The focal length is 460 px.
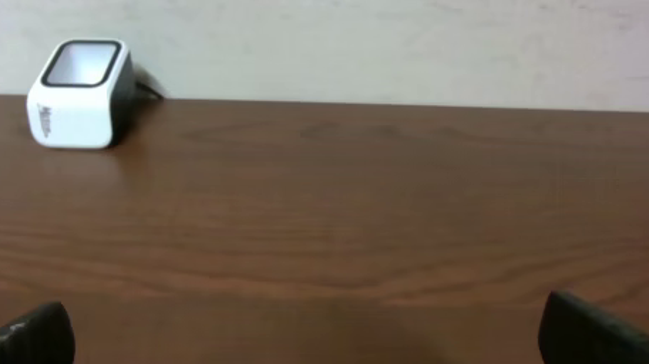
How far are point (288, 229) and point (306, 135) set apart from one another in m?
0.17

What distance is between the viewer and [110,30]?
0.55 metres

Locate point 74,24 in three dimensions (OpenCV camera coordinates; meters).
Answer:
(-0.309, -0.195, 0.546)

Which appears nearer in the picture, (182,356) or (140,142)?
(182,356)

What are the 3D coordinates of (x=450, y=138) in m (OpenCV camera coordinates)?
(0.143, -0.050, 0.536)

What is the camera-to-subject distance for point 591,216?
1.388 feet

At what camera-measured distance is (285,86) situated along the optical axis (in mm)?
595

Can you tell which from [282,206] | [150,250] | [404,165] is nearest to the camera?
[150,250]

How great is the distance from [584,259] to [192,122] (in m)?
0.42

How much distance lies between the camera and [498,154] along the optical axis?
1.679 feet

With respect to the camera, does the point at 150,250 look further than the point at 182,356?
Yes

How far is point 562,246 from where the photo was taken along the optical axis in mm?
386

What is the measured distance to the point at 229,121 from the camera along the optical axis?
552mm

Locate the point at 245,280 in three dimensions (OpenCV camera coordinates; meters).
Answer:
(-0.057, 0.071, 0.333)

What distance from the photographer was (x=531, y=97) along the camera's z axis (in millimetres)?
610

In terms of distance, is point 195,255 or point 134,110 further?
point 134,110

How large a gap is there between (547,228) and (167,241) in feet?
1.04

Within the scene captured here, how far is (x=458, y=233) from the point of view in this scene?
39.3 centimetres

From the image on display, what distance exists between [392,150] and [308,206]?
143mm

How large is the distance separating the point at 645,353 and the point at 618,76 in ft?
2.08

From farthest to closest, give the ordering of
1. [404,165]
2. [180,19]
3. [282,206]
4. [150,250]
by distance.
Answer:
[180,19]
[404,165]
[282,206]
[150,250]

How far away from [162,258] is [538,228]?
31.1cm

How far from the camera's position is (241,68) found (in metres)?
0.58
